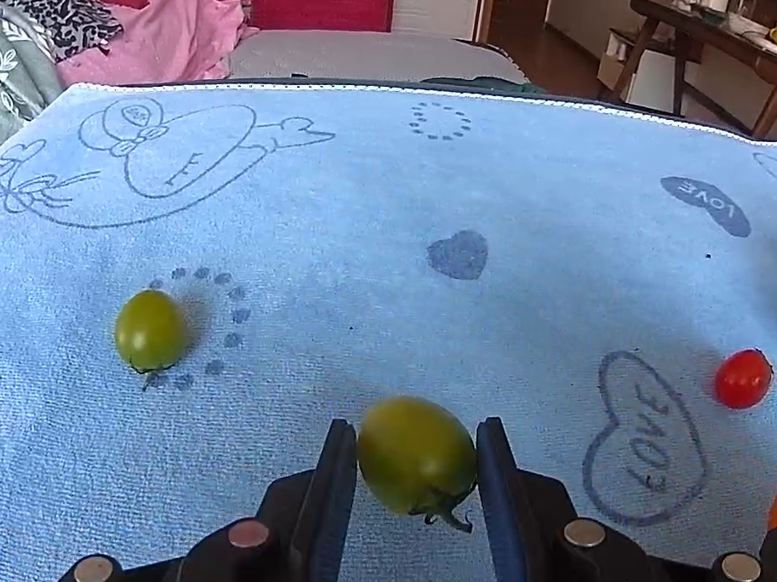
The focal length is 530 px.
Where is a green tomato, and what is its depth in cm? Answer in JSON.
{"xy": [419, 462], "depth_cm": 11.4}
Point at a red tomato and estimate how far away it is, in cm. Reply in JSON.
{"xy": [745, 378], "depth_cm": 19.2}
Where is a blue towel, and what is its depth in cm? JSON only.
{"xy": [551, 266], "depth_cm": 26.0}
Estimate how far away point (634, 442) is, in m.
0.188
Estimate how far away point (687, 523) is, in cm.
16.1
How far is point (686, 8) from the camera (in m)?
1.812
